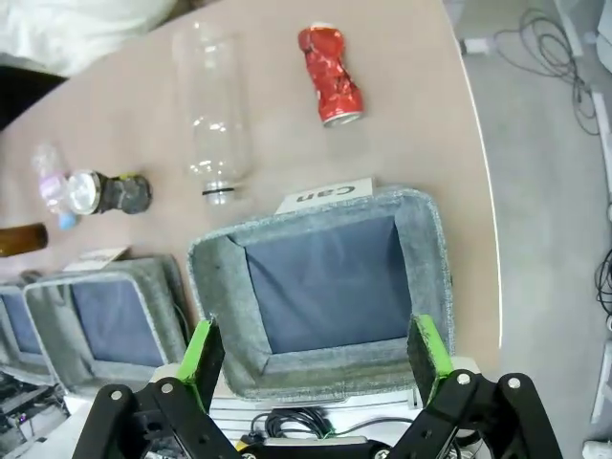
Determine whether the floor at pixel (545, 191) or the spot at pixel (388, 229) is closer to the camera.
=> the spot at pixel (388, 229)
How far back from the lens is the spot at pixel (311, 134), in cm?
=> Depth: 42.4 cm.
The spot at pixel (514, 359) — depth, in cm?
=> It's 117.3 cm away.
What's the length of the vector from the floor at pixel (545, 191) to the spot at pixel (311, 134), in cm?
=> ~109.9 cm
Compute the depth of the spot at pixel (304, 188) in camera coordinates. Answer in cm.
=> 43.6 cm or so.
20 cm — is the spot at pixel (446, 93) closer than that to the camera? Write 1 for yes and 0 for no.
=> 0
